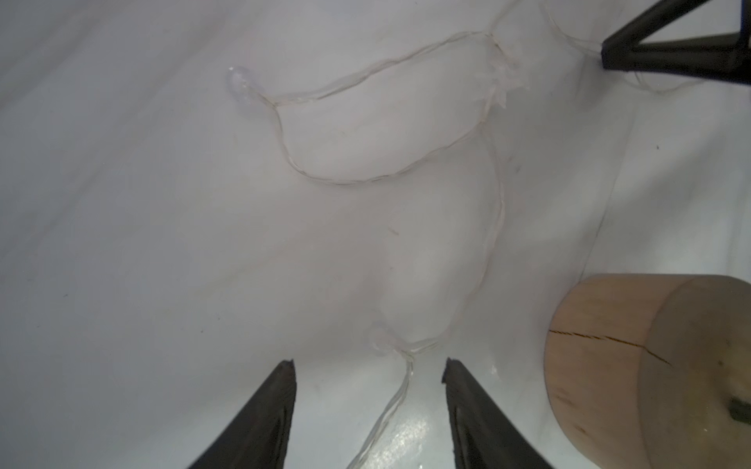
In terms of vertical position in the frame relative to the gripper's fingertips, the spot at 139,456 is further down.
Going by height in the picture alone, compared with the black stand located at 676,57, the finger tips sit lower.
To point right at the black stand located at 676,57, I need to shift 182mm to the right and 103mm up.
